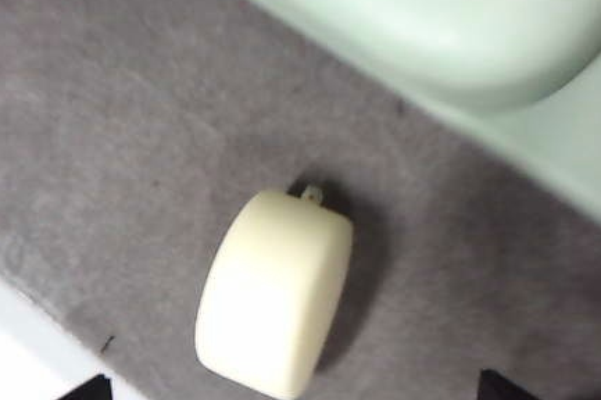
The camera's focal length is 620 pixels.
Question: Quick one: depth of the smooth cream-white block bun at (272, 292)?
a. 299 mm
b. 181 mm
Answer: b

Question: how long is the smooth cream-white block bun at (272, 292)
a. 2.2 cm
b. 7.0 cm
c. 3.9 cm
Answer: b

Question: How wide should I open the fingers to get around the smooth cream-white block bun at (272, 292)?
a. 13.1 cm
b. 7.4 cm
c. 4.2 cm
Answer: c

